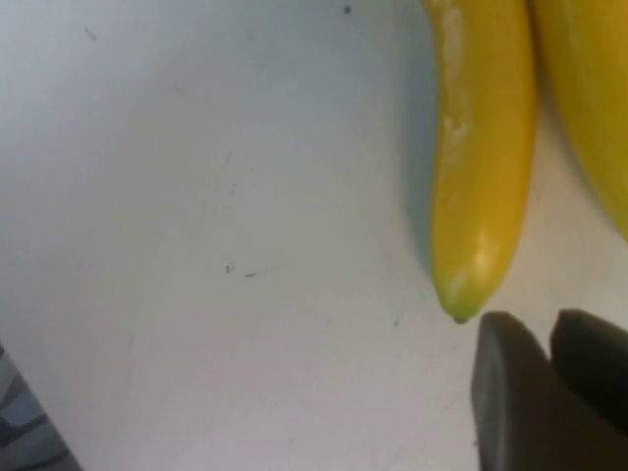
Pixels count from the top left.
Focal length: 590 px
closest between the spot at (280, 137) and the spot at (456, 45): spot at (456, 45)
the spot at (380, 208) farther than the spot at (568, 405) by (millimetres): 184
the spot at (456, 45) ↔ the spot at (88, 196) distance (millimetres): 199
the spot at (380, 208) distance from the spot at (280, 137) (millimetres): 60
